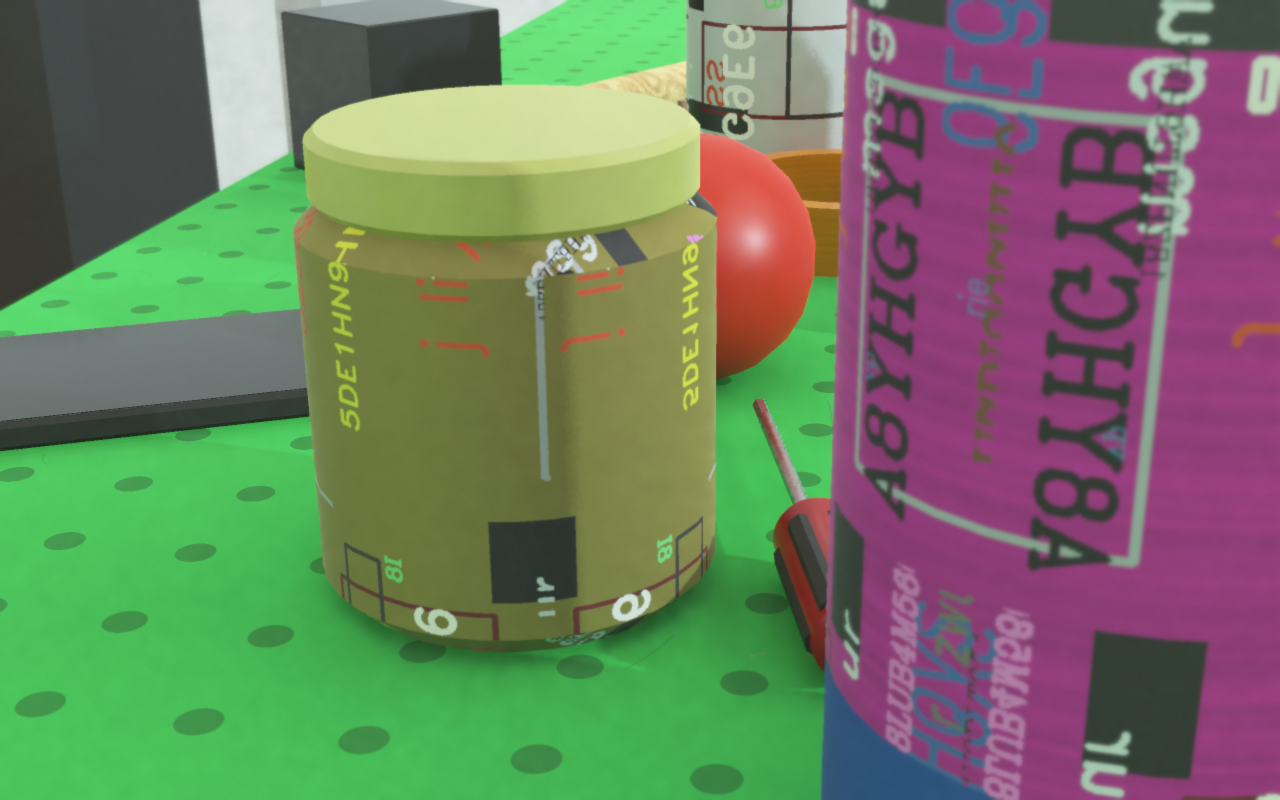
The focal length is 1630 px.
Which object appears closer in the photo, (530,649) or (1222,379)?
(1222,379)

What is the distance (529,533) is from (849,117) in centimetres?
12.6

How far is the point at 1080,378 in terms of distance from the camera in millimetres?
187

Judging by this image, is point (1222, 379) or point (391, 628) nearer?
point (1222, 379)

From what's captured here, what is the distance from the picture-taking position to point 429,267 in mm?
294

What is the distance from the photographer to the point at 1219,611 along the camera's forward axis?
0.19m

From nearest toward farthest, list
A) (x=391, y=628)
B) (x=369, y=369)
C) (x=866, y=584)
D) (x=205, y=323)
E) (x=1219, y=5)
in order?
(x=1219, y=5), (x=866, y=584), (x=369, y=369), (x=391, y=628), (x=205, y=323)

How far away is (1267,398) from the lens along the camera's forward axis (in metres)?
0.18

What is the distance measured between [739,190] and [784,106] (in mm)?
209

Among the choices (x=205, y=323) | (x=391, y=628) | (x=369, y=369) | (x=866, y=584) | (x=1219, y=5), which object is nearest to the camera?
(x=1219, y=5)

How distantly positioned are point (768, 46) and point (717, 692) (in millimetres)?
368

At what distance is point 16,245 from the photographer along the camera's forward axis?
79.50 inches

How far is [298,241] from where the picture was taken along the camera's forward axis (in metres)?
0.32

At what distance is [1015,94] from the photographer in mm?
181

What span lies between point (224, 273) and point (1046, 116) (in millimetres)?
438

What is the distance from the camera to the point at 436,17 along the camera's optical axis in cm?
67.9

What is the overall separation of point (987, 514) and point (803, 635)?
117 mm

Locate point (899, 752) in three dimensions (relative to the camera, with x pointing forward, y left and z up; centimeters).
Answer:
(22.2, -3.5, -4.8)

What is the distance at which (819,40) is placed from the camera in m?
0.62

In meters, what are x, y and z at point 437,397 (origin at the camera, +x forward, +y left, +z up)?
(0.302, 0.037, 0.000)

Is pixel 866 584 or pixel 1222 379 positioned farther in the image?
pixel 866 584

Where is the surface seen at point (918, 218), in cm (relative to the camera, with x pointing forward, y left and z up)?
(19.7, -3.3, 2.2)

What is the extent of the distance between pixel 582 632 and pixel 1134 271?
0.17m
